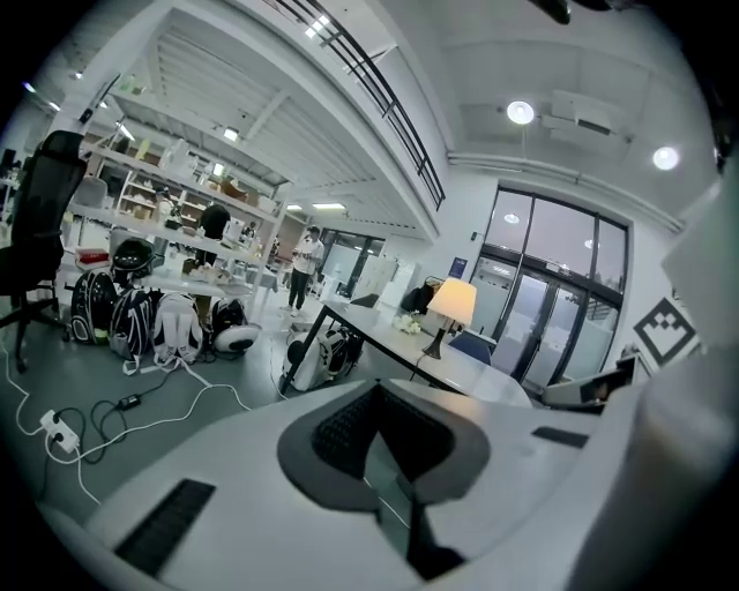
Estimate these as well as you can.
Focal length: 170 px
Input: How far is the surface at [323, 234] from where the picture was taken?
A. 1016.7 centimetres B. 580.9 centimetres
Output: B.
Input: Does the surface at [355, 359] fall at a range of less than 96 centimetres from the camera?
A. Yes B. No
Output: B.
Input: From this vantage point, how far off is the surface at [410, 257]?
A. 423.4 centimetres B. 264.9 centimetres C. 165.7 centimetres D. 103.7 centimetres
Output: A.
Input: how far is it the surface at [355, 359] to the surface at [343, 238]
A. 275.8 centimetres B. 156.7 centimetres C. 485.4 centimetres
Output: C.
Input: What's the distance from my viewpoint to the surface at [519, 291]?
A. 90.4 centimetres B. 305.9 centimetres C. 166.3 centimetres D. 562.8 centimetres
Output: B.
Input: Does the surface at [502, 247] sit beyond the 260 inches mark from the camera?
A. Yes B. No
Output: B.
